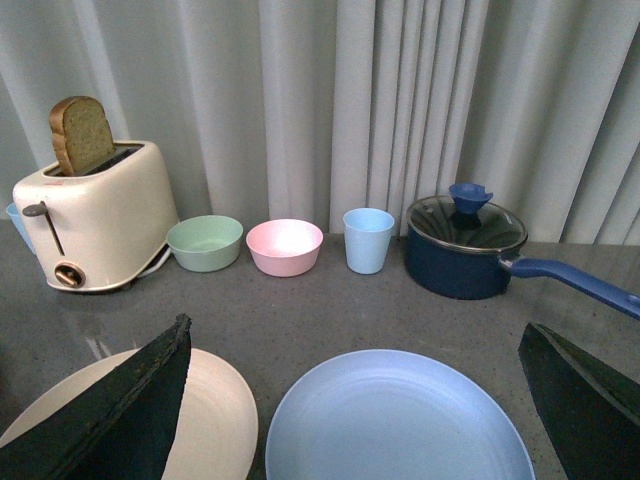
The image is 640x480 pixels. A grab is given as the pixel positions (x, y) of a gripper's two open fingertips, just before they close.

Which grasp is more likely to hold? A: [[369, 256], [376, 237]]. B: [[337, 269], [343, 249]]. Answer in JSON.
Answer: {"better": "A", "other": "misses"}

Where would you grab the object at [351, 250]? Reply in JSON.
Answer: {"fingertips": [[338, 236], [396, 246]]}

